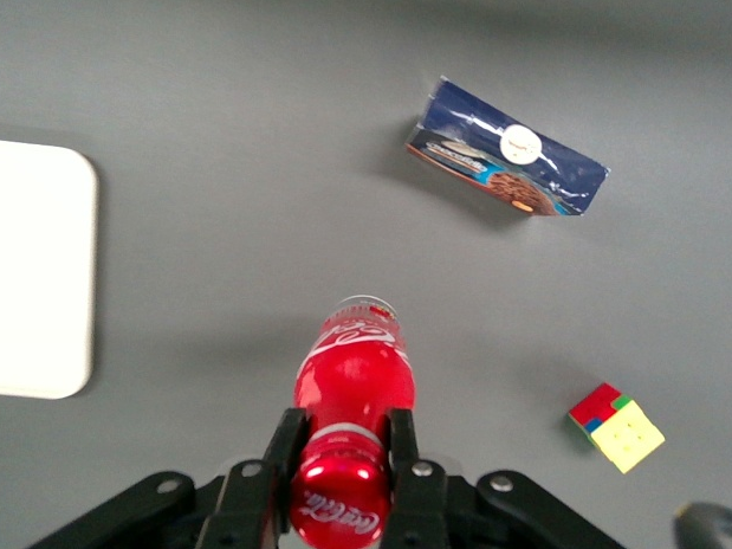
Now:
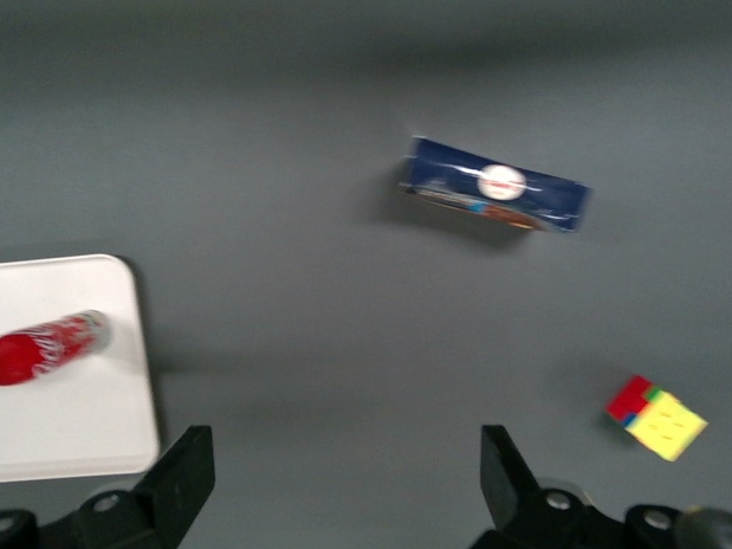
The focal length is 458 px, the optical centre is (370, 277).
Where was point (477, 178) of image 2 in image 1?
[493, 135]
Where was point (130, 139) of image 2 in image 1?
[122, 28]
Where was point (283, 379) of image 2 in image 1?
[241, 323]
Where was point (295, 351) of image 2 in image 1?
[259, 296]
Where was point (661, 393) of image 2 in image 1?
[630, 403]
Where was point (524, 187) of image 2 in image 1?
[539, 154]
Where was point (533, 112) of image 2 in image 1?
[556, 94]
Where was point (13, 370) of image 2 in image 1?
out of view
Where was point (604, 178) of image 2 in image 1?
[613, 176]
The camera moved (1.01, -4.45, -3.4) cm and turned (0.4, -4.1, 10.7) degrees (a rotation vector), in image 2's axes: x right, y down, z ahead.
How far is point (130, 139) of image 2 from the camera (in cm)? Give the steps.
Match in image 1: (122, 28)
Lens distortion: small
With the camera's turn undone = (122, 28) rotated by (-0.4, 4.1, -10.7) degrees = (124, 87)
Shift in y = 87 − 139 = -52 px
Pixels from centre = 87 − 277 = -190 px
Depth = (focal length × move down − pixels from centre × move ahead) ÷ shift = (458 × (-4.45) − (-190) × (-3.4)) ÷ (-52) = (-2038.1 − 646) ÷ (-52) = -2684.1 ÷ (-52) = 51.6 cm
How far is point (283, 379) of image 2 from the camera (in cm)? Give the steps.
Match in image 1: (241, 323)
Lens distortion: small
With the camera's turn undone = (241, 323) rotated by (-0.4, 4.1, -10.7) degrees = (286, 345)
Shift in y = 345 − 379 = -34 px
Pixels from centre = 345 − 277 = 68 px
Depth = (focal length × move down − pixels from centre × move ahead) ÷ shift = (458 × (-4.45) − 68 × (-3.4)) ÷ (-34) = (-2038.1 − (-231.2)) ÷ (-34) = -1806.9 ÷ (-34) = 53.1 cm
